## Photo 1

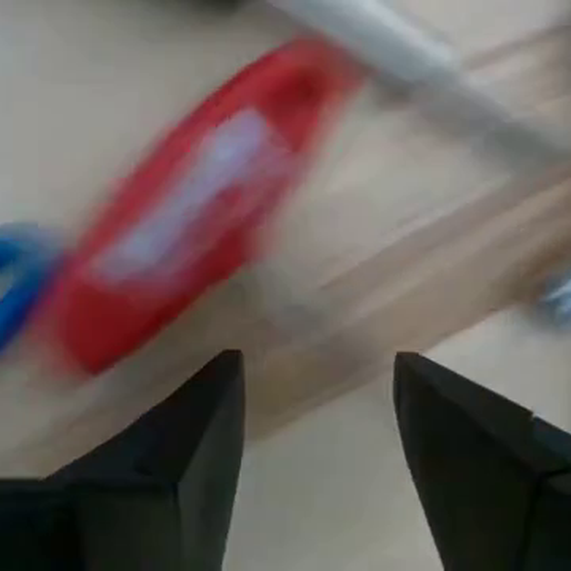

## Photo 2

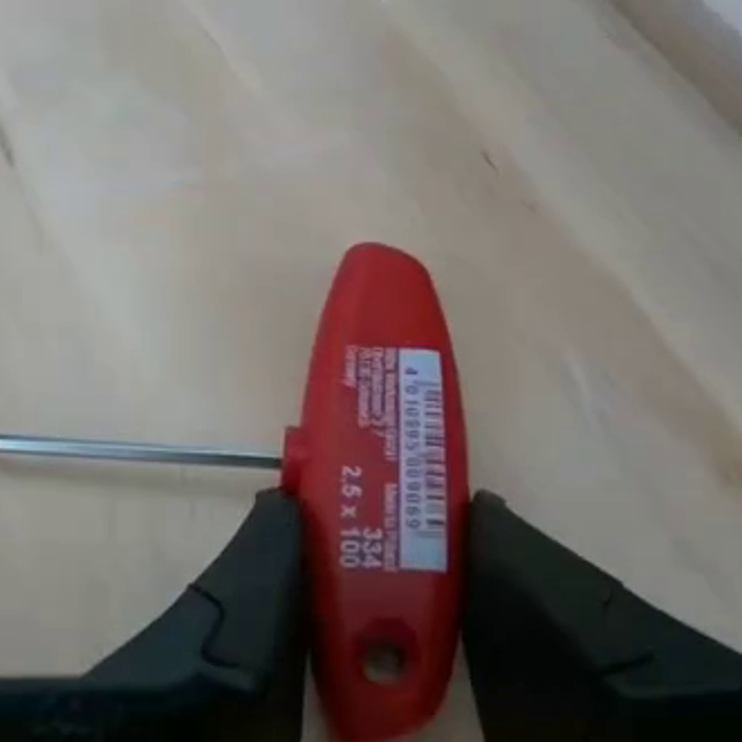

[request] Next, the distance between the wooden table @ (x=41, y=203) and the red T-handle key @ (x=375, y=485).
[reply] 2.7 in
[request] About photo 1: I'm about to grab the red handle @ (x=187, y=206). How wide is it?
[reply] 1.1 in
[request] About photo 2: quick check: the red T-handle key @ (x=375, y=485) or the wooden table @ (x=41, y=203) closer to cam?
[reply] The red T-handle key
